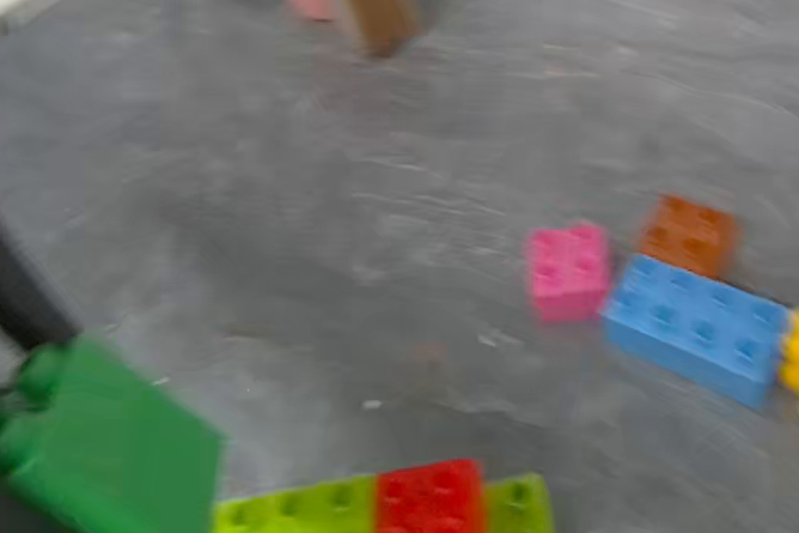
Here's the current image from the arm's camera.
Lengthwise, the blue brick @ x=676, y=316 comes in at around 6.4 cm.
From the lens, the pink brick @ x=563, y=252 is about 33.6 cm away.
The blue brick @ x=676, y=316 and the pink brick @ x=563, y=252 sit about 5.6 cm from each other.
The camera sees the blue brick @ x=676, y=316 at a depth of 29.9 cm.
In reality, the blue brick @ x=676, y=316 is 3.5 cm wide.
